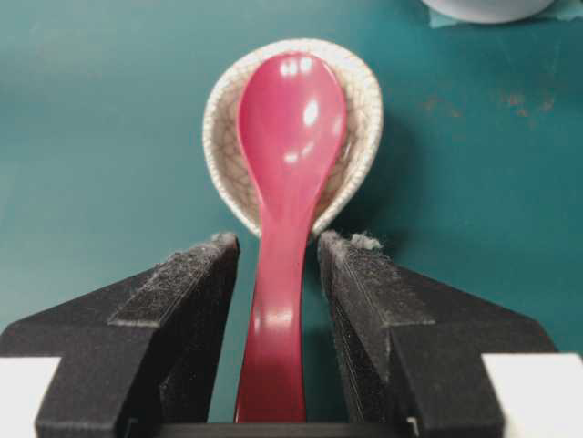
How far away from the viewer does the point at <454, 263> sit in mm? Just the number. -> 197
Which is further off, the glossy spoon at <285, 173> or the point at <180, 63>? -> point at <180, 63>
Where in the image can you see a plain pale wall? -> no plain pale wall visible
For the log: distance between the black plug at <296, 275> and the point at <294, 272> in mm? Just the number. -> can't see any black plug
